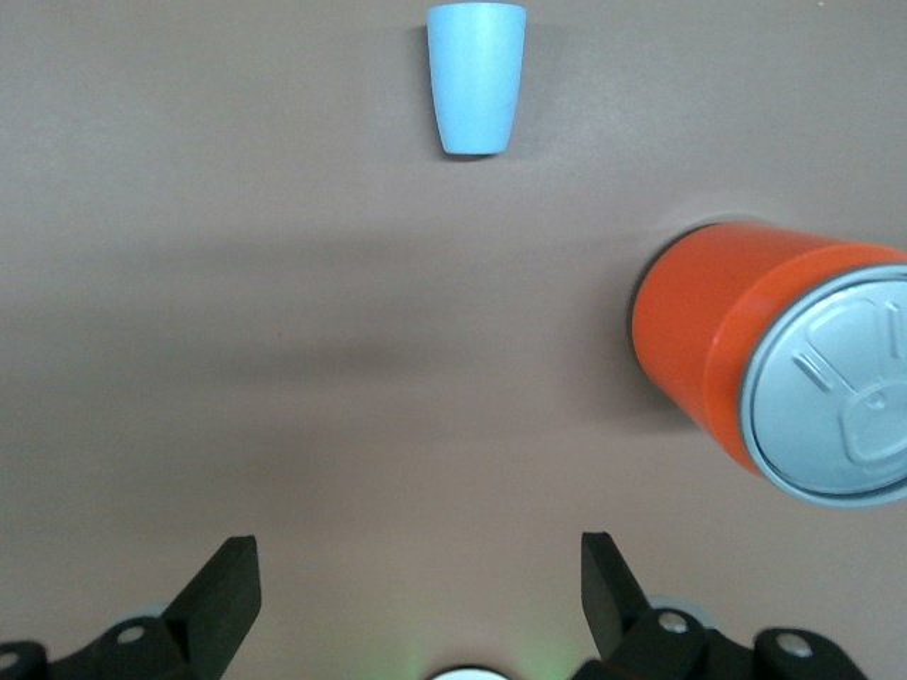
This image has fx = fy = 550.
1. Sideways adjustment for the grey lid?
Right: 24.4 cm
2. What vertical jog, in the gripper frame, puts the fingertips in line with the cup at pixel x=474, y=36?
Up: 25.8 cm
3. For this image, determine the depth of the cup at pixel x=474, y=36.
40.6 cm
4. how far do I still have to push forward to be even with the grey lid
17.8 cm
